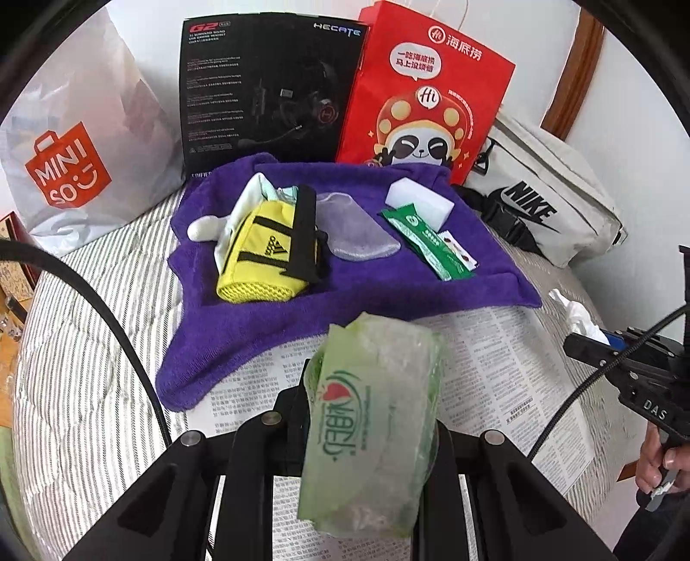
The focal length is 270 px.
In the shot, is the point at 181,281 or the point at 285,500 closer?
the point at 285,500

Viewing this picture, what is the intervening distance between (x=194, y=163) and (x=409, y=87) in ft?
0.962

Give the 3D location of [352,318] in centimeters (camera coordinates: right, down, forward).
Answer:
(0.8, 1.4, 19.7)

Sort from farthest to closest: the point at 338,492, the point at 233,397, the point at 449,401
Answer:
1. the point at 449,401
2. the point at 233,397
3. the point at 338,492

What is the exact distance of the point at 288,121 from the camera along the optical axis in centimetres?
26.7

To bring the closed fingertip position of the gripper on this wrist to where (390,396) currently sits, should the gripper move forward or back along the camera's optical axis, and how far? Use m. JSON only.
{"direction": "back", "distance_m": 0.063}

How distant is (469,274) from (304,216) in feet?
0.623

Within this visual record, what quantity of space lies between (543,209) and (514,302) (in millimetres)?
210

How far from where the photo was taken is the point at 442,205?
306 millimetres

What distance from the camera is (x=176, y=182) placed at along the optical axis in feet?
0.905

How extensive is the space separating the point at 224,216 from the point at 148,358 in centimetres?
15.7

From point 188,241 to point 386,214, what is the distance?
21.4 cm

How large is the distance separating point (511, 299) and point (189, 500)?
1.075 feet

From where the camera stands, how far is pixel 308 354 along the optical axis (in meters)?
0.198

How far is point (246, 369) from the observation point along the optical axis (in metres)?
0.181

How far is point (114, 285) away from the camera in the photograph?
7.58 inches

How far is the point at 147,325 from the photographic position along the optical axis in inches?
7.16

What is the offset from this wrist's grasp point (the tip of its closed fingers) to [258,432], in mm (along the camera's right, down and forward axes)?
(-26, 7, -57)

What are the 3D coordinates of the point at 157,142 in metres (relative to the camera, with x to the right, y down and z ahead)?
(-0.213, -0.182, 0.210)

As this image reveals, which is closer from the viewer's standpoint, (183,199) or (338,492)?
(338,492)

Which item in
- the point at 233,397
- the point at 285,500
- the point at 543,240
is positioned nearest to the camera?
the point at 285,500

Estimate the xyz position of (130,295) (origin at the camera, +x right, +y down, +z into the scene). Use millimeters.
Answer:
(-198, -3, 192)

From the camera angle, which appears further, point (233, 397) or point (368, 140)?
point (368, 140)

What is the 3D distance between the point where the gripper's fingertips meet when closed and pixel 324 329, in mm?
74

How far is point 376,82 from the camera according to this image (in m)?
0.242

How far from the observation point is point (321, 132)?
0.958 ft

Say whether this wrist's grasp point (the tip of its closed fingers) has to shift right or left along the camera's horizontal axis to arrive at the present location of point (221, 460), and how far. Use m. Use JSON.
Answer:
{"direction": "left", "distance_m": 0.038}
